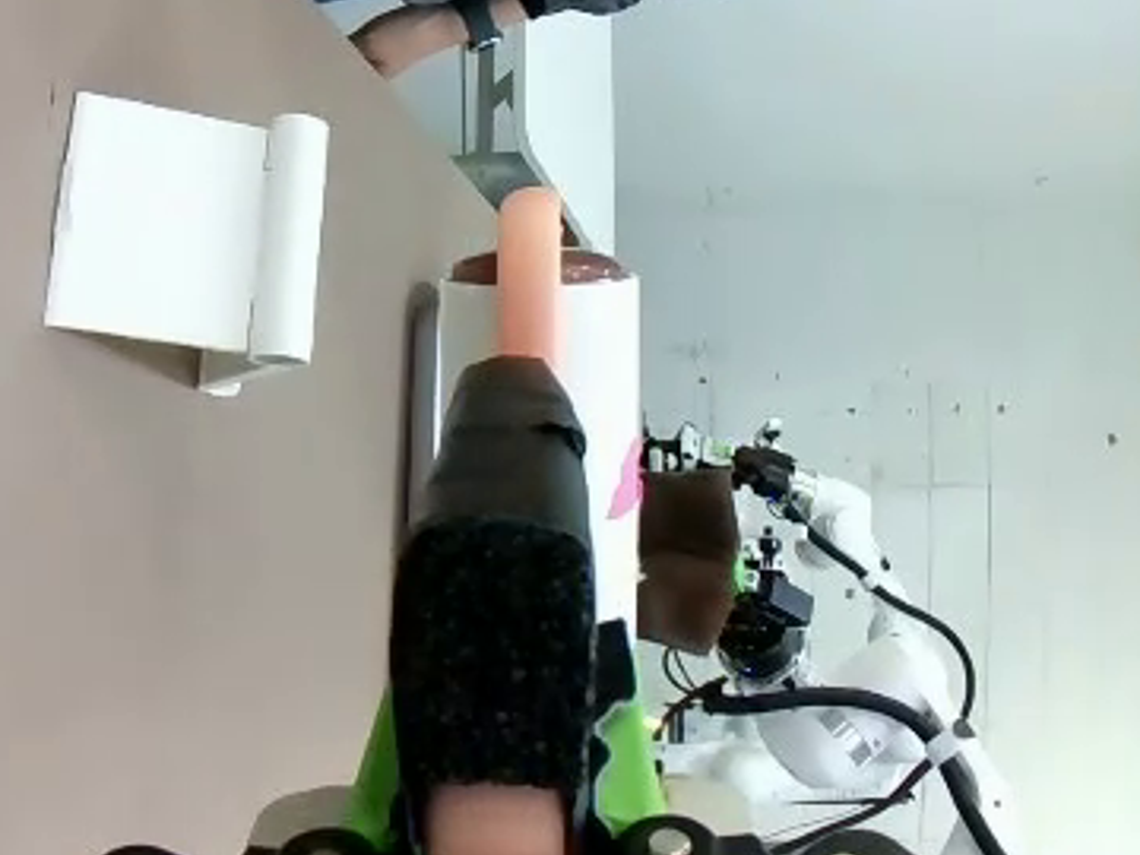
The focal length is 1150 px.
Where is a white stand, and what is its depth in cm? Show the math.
Location: (185, 213)
Edge pixels: (56, 233), (317, 260)
Span in the image = √((317 - 56)² + (260 - 233)²) = 262 px
Actual span ≈ 11.0 cm
Depth = focal length · actual span / span in the image = 1150 · 11.0 / 262 = 48.3 cm
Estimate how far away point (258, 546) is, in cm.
62.4
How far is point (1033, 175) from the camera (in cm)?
348.4
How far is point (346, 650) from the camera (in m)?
0.73
